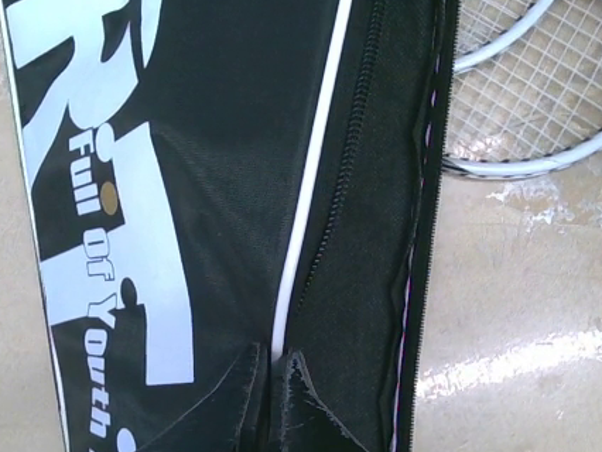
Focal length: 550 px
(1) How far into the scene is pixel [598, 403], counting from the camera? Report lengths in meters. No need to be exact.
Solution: 0.26 meters
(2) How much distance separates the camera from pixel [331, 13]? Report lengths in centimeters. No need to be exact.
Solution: 15 centimeters
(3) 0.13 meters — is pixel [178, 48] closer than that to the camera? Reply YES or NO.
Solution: NO
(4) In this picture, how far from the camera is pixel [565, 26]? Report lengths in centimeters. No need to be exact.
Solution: 28 centimeters
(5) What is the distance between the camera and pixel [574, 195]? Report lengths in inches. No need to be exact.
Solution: 11 inches
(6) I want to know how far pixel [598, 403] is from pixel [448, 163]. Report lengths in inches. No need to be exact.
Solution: 6 inches
